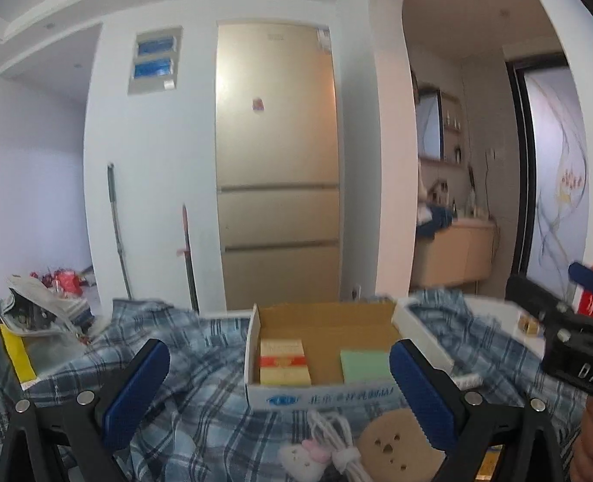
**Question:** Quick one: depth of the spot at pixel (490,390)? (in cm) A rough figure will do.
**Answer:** 23

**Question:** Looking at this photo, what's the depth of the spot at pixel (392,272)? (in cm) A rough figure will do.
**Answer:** 138

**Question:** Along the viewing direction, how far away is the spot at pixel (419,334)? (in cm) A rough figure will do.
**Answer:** 34

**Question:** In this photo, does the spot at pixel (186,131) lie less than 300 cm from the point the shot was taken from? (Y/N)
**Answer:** Y

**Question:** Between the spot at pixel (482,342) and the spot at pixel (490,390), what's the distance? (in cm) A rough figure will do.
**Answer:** 9

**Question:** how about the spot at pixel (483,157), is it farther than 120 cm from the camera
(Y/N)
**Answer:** Y

